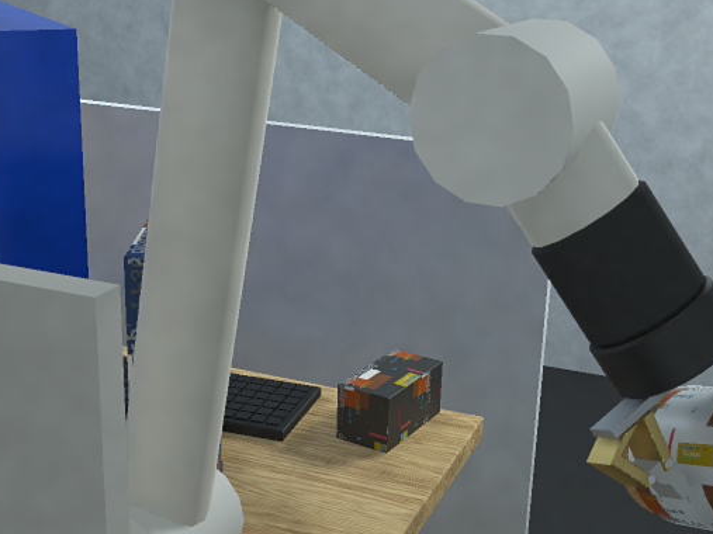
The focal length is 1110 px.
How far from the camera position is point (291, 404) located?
131.1 cm

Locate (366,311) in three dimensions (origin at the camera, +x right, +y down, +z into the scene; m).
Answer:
(0.015, 0.066, 1.652)

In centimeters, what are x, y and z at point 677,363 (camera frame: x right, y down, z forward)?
(17.2, 5.2, 59.3)

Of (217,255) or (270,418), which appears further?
(270,418)

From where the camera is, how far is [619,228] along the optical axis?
0.586 metres

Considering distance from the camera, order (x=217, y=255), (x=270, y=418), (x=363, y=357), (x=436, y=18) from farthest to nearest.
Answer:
(x=363, y=357), (x=270, y=418), (x=217, y=255), (x=436, y=18)

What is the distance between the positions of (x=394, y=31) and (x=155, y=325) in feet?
0.910

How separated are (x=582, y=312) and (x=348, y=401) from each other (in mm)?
657

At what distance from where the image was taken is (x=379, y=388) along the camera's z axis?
1235 mm

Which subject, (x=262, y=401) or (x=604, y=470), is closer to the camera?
(x=604, y=470)

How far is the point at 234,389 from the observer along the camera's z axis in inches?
52.81

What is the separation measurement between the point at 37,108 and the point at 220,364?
0.359 m

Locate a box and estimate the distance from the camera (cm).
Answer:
(388, 399), 121.2 cm

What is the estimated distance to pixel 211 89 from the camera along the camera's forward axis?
2.280 feet

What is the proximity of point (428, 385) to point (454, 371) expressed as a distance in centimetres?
33.7

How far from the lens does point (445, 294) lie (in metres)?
1.595

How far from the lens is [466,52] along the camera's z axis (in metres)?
0.568

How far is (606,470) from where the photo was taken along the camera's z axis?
0.613 meters
